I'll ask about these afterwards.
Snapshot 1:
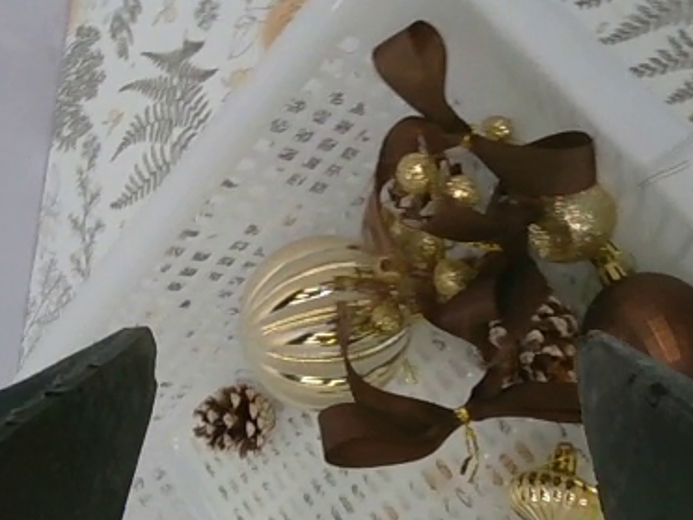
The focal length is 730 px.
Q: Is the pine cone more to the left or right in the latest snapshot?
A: left
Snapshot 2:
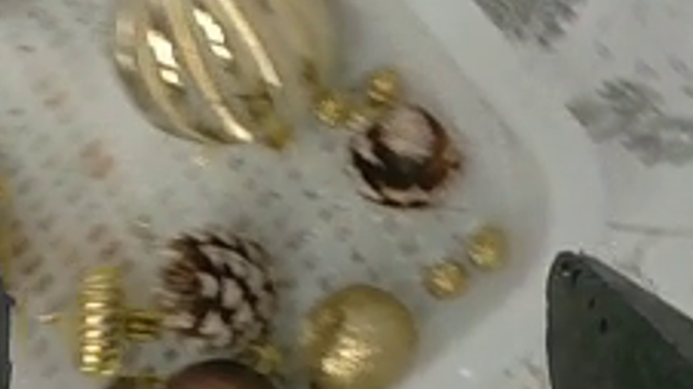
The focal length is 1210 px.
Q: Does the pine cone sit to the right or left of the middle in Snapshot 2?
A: left
